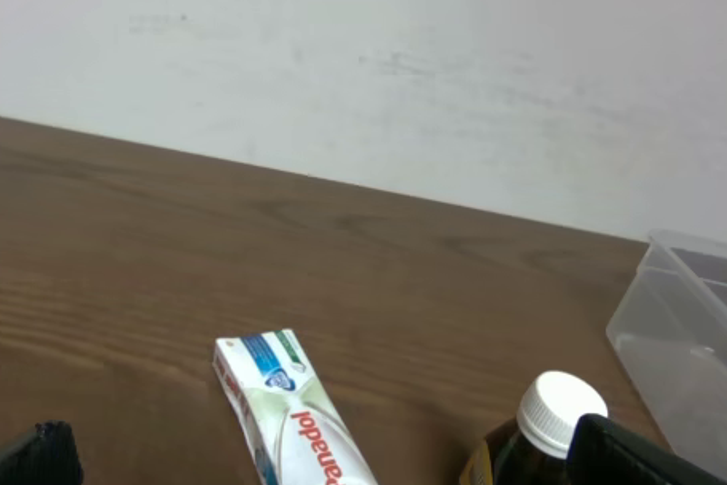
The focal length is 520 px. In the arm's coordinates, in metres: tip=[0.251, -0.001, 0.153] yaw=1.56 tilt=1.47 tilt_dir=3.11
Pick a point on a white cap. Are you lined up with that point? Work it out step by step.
White cap: at (563, 409)
Where the gripper would land if lowered straight down: below the picture
Error right in the picture ≈ 0.115 m
Error up in the picture ≈ 0.079 m
Picture right, in the arm's axes = (cos(yaw), sin(yaw)) = (cos(1.56), sin(1.56)) = (0.011, 1.000)
Picture up, in the arm's axes = (-sin(yaw), cos(yaw)) = (-1.000, 0.011)
Move = error right × picture right + error up × picture up = 0.115 × (0.011, 1.000) + 0.079 × (-1.000, 0.011) = (-0.078, 0.116) m
Target = tip + move = (0.251, -0.001) + (-0.078, 0.116) = (0.173, 0.115) m
Length of the move = √((-0.078)² + 0.116²) = 0.140 m
Lined up (within 0.02 m)? 0.140 ≥ 0.02, so no
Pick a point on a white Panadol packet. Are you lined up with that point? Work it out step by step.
White Panadol packet: at (295, 436)
Where the gripper would land if lowered straight down: below the picture
Error right in the picture ≈ 0.021 m
Error up in the picture ≈ 0.113 m
Picture right, in the arm's axes = (cos(yaw), sin(yaw)) = (cos(1.56), sin(1.56)) = (0.011, 1.000)
Picture up, in the arm's axes = (-sin(yaw), cos(yaw)) = (-1.000, 0.011)
Move = error right × picture right + error up × picture up = 0.021 × (0.011, 1.000) + 0.113 × (-1.000, 0.011) = (-0.113, 0.022) m
Target = tip + move = (0.251, -0.001) + (-0.113, 0.022) = (0.138, 0.021) m
Length of the move = √((-0.113)² + 0.022²) = 0.115 m
Lined up (within 0.02 m)? 0.115 ≥ 0.02, so no
